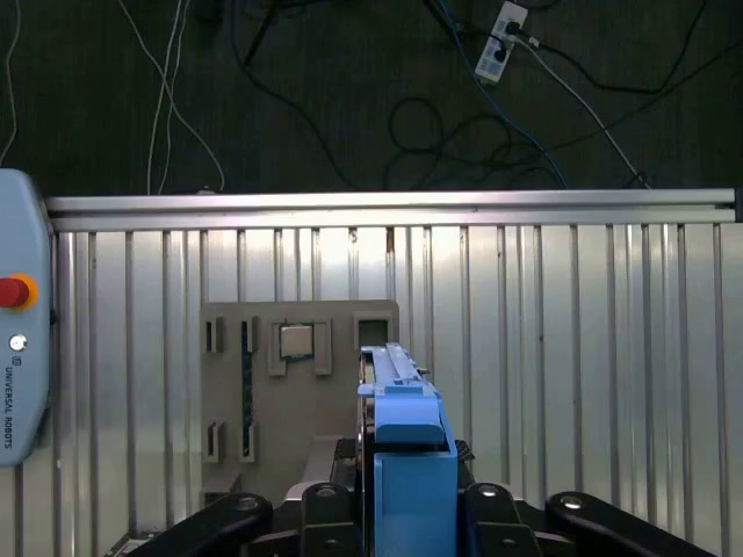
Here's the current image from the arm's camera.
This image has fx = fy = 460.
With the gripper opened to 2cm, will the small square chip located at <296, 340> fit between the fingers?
No
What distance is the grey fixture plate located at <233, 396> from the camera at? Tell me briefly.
The camera is 48.1cm from the grey fixture plate located at <233, 396>.
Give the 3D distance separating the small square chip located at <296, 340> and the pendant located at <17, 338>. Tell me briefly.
About 27.5cm, straight-line.
